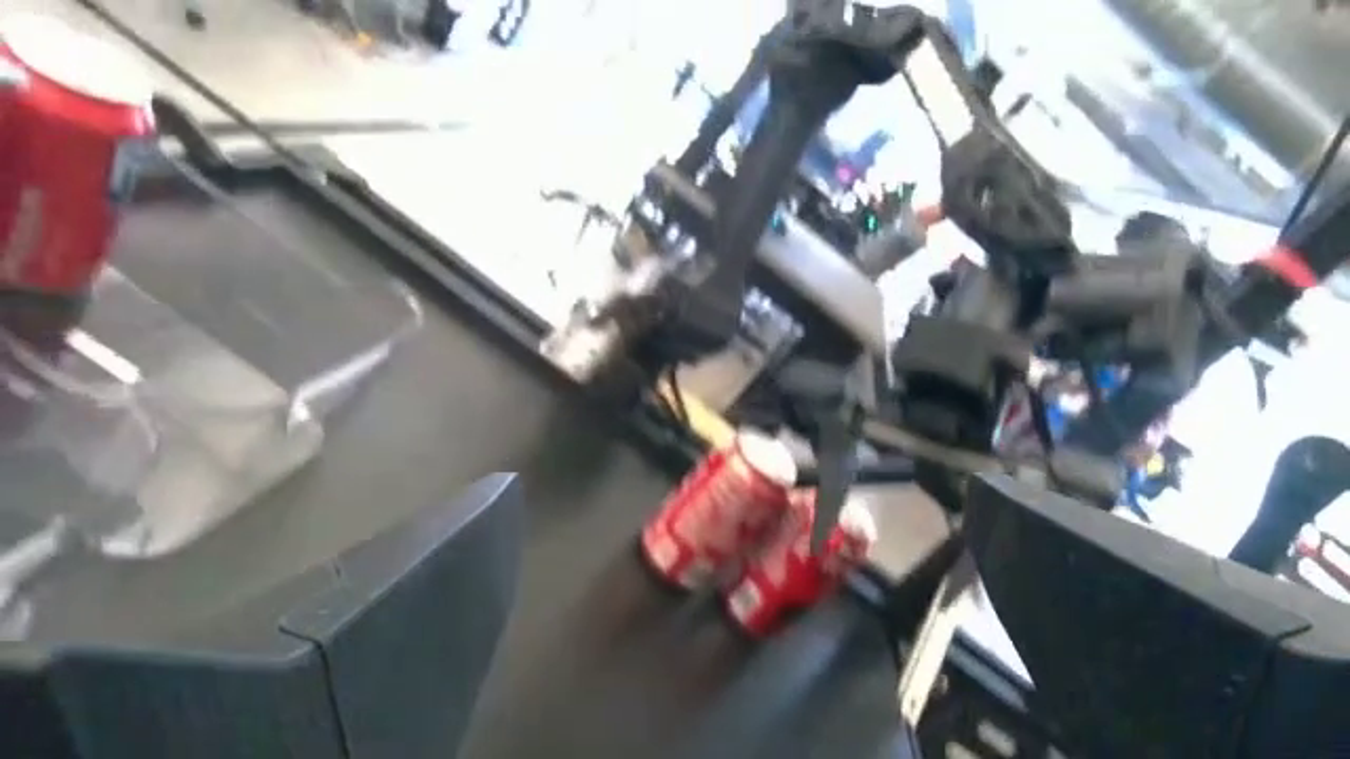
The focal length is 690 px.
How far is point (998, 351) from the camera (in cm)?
33.2
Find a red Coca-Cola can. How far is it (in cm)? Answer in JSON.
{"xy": [76, 123], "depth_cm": 31.7}
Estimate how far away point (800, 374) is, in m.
0.407
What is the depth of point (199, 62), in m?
2.507
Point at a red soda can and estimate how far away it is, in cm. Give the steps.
Location: (724, 507)
Endpoints: (663, 579), (780, 443)
Apparent span = √((780 - 663)² + (579 - 443)²) = 179 px
Actual span ≈ 13.3 cm
Distance = focal length × actual span / apparent span = 690 × 13.3 / 179 = 51.3 cm
